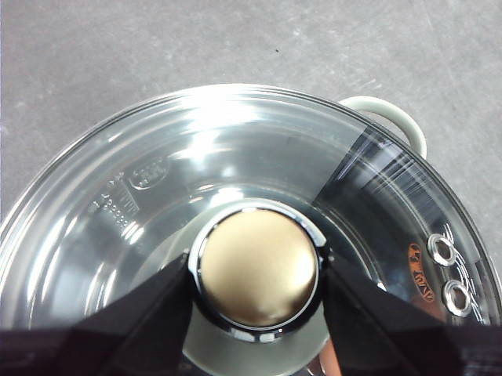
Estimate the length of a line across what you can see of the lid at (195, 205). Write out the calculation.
Real size: about 22.7 cm
Edge pixels: (14, 207), (458, 203)
Apparent size = sqrt((458 - 14)^2 + (207 - 203)^2) = 444 px
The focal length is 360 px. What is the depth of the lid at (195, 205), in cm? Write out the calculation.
Depth = focal length * real size / apparent size = 360 * 22.7 / 444 = 18.4 cm
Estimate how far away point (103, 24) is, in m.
0.417
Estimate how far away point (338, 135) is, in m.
0.208
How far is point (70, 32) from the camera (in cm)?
41.1
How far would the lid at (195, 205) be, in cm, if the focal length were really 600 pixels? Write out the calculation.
Depth = focal length * real size / apparent size = 600 * 22.7 / 444 = 30.7 cm
